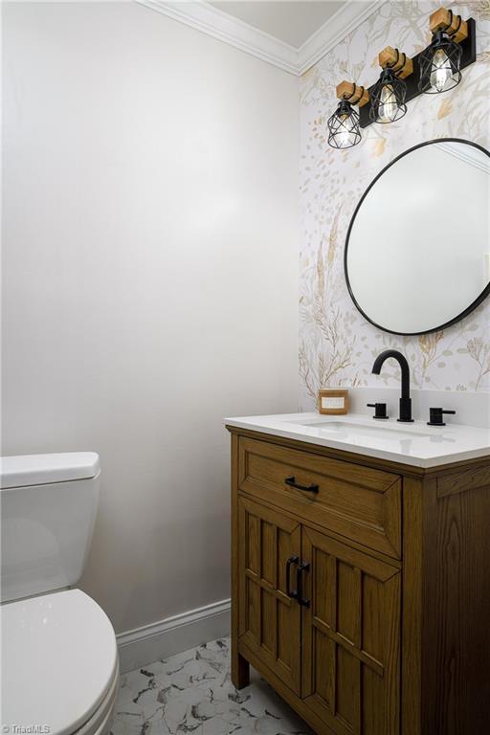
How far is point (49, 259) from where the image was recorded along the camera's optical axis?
1.46m

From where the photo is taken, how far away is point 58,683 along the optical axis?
33.4 inches

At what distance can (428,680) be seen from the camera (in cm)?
88

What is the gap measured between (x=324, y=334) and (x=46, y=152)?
1.23 metres

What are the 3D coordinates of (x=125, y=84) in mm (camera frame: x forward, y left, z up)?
(1598, 434, 1029)

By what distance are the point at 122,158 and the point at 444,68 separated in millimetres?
1081

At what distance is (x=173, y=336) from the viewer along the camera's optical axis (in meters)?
1.70

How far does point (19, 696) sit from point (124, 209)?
1.42 m

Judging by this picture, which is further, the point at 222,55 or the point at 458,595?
the point at 222,55

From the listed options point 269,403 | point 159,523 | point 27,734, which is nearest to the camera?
point 27,734

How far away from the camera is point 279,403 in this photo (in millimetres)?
1994

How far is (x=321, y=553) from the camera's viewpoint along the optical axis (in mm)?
1126

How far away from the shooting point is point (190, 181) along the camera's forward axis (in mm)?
1746

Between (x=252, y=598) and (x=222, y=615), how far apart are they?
49 centimetres

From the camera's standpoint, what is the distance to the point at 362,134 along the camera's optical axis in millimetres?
1681

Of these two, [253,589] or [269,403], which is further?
[269,403]

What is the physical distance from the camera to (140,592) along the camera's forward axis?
162cm

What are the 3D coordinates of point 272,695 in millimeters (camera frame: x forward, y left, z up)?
(1458, -91, -1088)

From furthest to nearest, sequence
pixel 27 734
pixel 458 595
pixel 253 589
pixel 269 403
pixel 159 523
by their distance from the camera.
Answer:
1. pixel 269 403
2. pixel 159 523
3. pixel 253 589
4. pixel 458 595
5. pixel 27 734

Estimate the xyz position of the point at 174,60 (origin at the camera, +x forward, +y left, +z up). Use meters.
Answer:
(1.70, 0.27, 1.19)

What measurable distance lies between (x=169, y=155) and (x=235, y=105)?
42 cm

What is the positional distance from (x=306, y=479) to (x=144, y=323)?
0.85 metres

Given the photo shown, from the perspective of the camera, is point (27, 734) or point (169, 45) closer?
point (27, 734)
